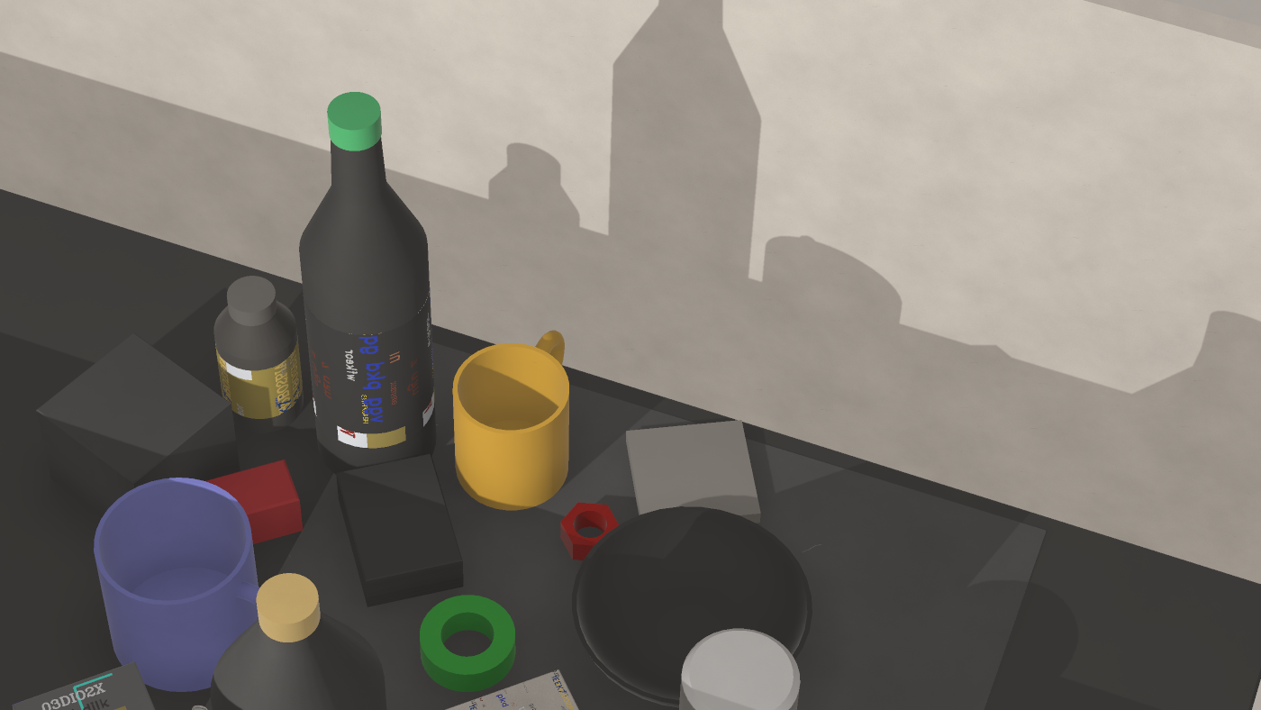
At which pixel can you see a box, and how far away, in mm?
[135, 427], 1786 mm

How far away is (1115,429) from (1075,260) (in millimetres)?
174

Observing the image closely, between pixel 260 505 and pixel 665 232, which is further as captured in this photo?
pixel 665 232

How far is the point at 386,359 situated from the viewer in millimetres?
1755

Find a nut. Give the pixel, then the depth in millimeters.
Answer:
[584,520], 1828 millimeters

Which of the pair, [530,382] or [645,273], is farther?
[645,273]

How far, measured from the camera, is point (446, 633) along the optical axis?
177.3cm

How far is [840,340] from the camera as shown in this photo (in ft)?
7.22

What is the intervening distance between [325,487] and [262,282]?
138 mm

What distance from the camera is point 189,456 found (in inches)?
70.65

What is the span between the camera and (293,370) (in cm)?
184.9

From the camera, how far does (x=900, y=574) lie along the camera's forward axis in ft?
5.96

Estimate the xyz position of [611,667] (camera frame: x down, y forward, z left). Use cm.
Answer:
(18.6, 174.7, 1.2)

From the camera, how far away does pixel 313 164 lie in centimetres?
227.9

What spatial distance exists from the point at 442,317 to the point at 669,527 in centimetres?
60.1

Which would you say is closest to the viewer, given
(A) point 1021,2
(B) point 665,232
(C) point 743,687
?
(C) point 743,687

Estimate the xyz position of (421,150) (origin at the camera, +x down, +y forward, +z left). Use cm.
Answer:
(-15.5, 221.9, 15.9)

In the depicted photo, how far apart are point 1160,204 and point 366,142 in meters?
0.61

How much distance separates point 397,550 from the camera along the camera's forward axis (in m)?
1.78
